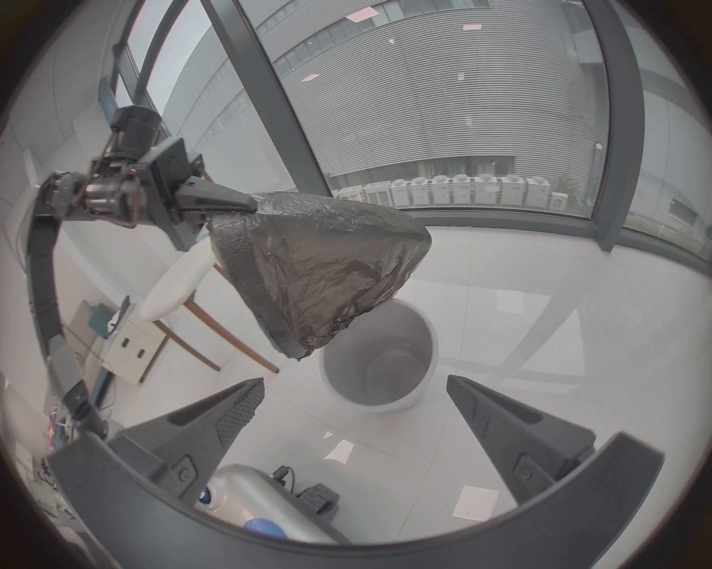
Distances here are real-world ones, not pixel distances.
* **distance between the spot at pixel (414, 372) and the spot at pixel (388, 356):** 90 mm.
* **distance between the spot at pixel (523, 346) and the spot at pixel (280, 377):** 812 mm.
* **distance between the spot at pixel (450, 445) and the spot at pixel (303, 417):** 431 mm.
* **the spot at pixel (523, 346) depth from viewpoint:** 426 mm.
